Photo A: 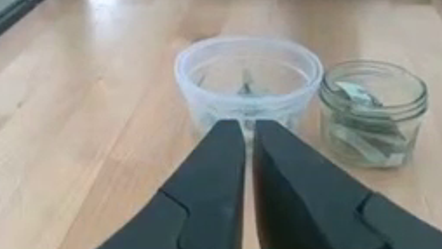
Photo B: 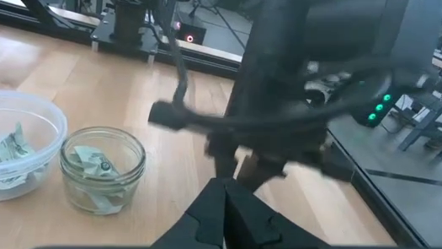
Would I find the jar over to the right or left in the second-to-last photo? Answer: right
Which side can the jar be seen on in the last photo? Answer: left
